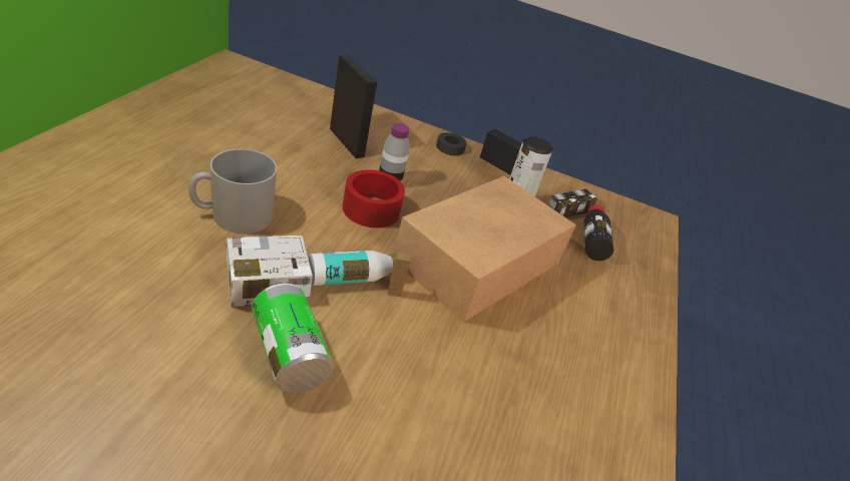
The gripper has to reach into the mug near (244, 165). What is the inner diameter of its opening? 0.087 metres
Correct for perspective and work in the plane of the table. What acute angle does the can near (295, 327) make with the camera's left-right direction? 65 deg
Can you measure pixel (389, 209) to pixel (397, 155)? 0.118 metres
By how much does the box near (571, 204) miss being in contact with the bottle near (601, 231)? 0.013 metres
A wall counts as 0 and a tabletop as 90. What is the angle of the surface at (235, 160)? 1 deg
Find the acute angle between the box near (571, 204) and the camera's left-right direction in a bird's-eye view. 31 deg
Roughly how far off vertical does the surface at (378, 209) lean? 0 deg
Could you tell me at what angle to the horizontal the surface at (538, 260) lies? 90 deg
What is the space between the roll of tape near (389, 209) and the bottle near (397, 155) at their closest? 0.028 metres
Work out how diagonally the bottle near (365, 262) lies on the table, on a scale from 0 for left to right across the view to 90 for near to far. 19 deg
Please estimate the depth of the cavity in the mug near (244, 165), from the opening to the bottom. 0.085 metres
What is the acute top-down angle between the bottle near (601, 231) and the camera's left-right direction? 79 deg
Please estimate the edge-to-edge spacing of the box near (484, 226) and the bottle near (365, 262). 0.011 metres
